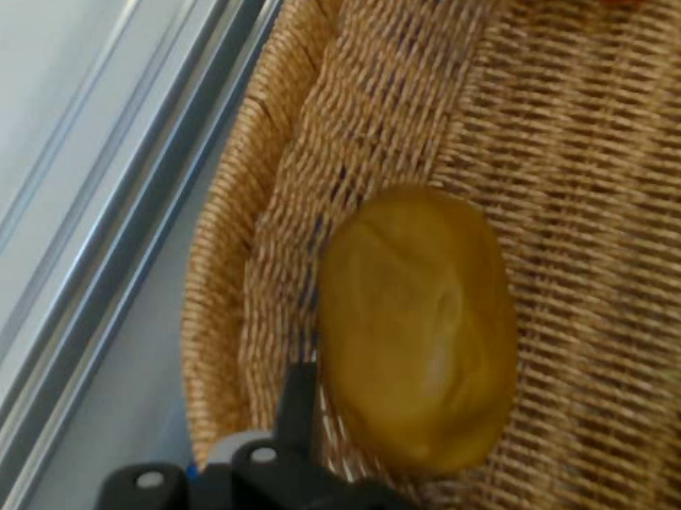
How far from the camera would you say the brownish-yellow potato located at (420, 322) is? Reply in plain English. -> I'd estimate 24.6 cm.
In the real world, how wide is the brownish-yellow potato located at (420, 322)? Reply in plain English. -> Looks like 5.9 cm.
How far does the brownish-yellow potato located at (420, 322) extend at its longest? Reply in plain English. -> It comes to about 8.7 cm.
